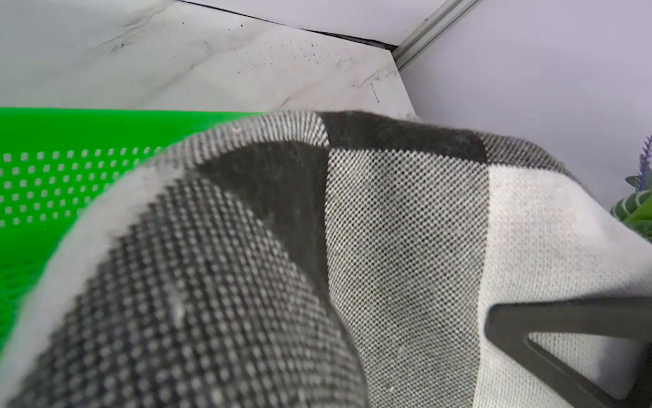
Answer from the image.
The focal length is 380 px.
Point (38, 228) and point (591, 293): distance in centimetres? Round it.
31
Tell me how far into the scene point (38, 228) sits, measured from the camera. Measure in centimetres. Round it.
24
Point (569, 190) is how far from the camera in centimetres? Round it.
17
need distance point (11, 218) to point (382, 47)
Measure in centimetres. Round it.
61
I'm trying to figure out if point (11, 218) or point (46, 47) is closer to the camera. Which?
point (11, 218)
If you measured straight from point (46, 47) to point (85, 166) with a ruler, what would you get in centimetres? Round it.
14
Estimate how far from the lens point (382, 47) is. Measure in centimetres. Round it.
70
